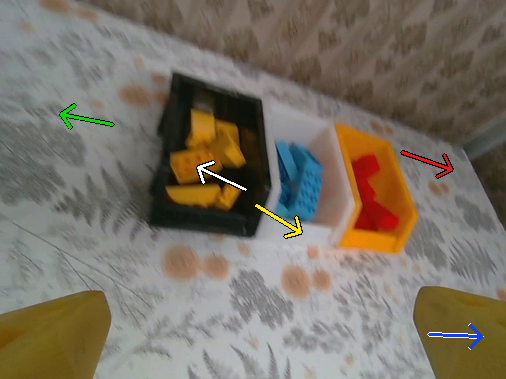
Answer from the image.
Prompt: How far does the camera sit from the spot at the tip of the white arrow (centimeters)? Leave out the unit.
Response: 37.7

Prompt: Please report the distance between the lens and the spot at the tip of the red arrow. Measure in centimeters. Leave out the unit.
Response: 73.9

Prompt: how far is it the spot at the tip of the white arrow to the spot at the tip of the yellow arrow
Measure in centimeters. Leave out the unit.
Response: 14.7

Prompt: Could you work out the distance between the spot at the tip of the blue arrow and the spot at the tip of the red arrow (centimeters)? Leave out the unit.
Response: 79.9

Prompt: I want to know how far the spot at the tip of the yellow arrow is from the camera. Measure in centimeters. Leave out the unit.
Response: 37.6

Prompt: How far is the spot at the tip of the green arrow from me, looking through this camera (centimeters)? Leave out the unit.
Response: 35.7

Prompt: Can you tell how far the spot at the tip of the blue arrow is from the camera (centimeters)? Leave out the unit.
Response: 6.7

